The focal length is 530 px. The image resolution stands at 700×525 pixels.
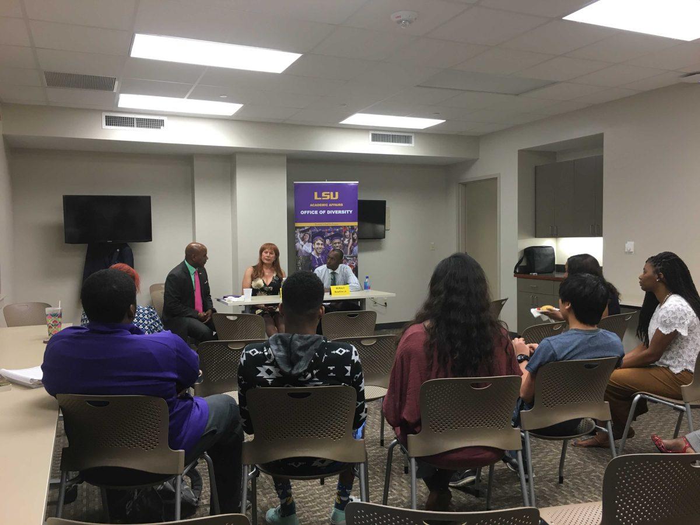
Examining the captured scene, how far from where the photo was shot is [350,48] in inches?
162

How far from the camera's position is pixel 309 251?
24.1 feet

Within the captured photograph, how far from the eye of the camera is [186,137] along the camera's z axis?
6.41 metres

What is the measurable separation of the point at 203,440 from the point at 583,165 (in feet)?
19.9

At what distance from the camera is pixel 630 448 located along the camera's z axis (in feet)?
11.3

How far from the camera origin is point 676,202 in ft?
17.5

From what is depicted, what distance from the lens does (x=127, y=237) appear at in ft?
21.8

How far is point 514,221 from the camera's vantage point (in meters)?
7.43

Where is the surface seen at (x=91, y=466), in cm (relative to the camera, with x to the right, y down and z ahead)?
(-92, 73, 188)

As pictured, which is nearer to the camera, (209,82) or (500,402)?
(500,402)

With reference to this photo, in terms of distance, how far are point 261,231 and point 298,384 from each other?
5244 millimetres

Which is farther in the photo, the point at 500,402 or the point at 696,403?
the point at 696,403

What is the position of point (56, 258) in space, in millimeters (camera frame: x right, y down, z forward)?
(-3712, -48, 6668)

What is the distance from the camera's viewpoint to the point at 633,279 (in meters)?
5.75

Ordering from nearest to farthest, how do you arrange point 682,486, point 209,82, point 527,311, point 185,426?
point 682,486 < point 185,426 < point 209,82 < point 527,311

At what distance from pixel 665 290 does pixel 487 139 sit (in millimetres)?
5079

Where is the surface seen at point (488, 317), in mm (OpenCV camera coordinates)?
(571, 227, 2172)

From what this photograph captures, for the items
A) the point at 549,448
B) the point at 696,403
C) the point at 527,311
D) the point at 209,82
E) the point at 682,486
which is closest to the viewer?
the point at 682,486

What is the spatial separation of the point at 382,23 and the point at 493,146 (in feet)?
14.9

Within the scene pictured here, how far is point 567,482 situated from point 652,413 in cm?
175

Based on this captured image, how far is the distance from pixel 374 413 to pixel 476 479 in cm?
145

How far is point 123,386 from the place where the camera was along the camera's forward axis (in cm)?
187

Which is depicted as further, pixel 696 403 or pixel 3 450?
pixel 696 403
